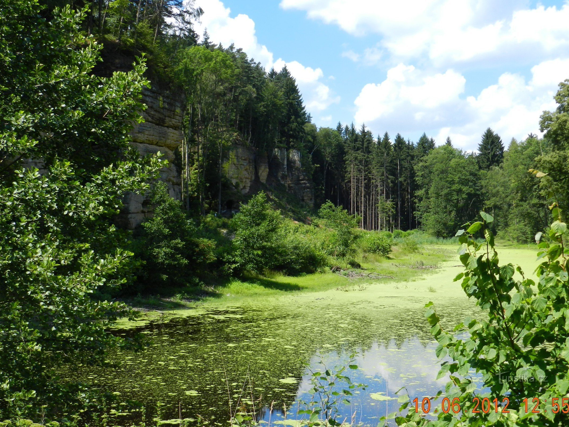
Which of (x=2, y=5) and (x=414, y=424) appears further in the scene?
(x=2, y=5)

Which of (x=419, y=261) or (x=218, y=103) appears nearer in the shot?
(x=419, y=261)

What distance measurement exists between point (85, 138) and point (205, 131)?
3308cm

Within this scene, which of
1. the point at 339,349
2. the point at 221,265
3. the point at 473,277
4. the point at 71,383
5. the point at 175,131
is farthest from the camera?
the point at 175,131

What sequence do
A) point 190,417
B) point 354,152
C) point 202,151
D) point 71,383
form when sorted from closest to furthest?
point 71,383, point 190,417, point 202,151, point 354,152

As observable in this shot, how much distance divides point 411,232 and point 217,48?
120 feet

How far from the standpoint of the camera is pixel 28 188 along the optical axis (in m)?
4.06

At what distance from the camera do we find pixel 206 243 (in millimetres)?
18890

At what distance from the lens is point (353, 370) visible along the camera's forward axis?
24.9 ft

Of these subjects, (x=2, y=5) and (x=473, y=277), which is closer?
(x=473, y=277)

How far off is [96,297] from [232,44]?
48.6 meters

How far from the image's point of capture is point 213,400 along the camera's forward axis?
6.19 metres

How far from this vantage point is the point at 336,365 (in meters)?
7.06

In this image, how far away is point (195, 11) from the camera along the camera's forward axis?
31275mm

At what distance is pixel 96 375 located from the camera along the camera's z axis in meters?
7.39

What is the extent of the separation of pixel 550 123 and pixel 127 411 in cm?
3712

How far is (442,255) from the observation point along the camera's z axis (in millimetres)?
37414

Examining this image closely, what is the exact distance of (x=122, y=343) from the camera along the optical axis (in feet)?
14.9

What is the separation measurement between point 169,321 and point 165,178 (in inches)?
601

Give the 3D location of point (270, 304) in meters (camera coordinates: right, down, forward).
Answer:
(-0.50, 3.18, 15.47)

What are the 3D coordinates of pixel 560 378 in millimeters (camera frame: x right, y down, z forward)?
(1352, 806, 2150)

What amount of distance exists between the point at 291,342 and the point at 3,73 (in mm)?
7169

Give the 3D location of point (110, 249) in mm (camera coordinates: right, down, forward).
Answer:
(-1895, 388, 4829)
